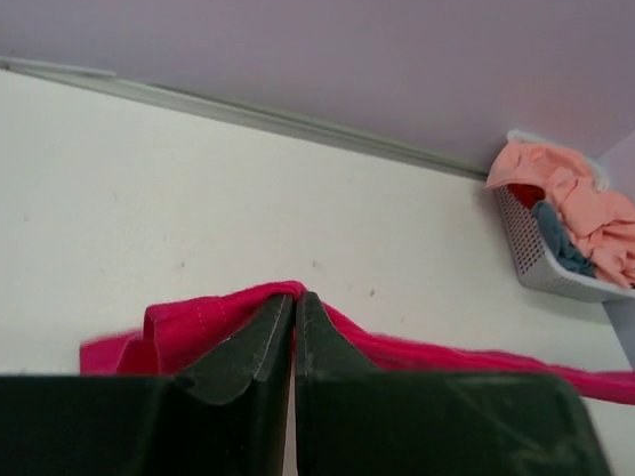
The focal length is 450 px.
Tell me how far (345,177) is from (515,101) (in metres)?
0.350

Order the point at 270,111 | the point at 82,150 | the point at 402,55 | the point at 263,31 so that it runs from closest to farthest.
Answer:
1. the point at 82,150
2. the point at 263,31
3. the point at 402,55
4. the point at 270,111

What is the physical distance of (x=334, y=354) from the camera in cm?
8.8

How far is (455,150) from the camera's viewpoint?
3.041ft

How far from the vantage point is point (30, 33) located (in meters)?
0.632

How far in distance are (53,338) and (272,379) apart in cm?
49.6

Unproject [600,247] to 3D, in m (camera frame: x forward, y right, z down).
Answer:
(0.774, 0.491, 0.016)

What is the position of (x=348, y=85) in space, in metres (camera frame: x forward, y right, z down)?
(0.763, 0.053, -0.260)

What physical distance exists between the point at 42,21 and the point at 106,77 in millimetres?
108

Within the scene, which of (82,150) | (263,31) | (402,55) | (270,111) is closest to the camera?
(82,150)

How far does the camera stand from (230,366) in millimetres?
82

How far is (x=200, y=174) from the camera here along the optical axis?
26.40 inches

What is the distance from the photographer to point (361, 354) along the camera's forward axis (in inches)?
3.53

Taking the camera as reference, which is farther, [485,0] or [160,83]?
[160,83]

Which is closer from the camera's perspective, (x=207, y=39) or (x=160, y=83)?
(x=207, y=39)

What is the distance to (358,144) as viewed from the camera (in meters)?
0.850

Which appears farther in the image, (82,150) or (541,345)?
(541,345)

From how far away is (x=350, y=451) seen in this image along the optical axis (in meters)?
0.030

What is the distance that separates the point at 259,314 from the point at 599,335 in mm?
901

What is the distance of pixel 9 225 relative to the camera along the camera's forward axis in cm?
52.3

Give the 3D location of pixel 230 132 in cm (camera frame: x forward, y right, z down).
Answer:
(74.0, -14.5, -17.4)

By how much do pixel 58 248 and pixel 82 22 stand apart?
332mm

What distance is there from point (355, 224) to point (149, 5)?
43.8cm
